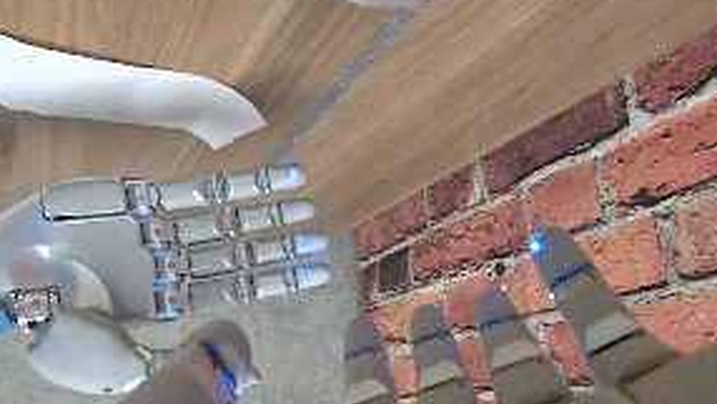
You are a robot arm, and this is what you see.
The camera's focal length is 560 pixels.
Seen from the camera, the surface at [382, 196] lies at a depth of 763 millimeters.
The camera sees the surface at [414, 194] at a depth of 776 millimeters.
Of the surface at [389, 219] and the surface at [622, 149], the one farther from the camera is the surface at [389, 219].
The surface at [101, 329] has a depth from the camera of 297 millimeters.
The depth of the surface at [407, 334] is 786 millimeters.
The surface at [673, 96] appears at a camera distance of 491 millimeters.
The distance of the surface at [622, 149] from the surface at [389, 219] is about 364 millimeters.
